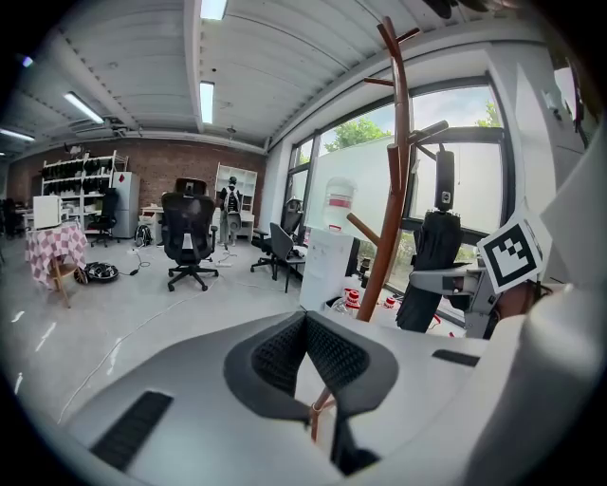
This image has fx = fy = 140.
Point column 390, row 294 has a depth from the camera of 3.8 feet.
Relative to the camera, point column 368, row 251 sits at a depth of 5.0 feet.
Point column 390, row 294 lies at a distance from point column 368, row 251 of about 1.8 feet.
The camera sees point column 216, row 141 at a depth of 8.8 feet.
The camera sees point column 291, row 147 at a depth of 9.6 feet.
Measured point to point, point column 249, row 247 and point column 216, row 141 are 8.8 feet apart.
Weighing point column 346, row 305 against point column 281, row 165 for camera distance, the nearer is point column 346, row 305.
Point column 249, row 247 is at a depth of 10.3 feet.
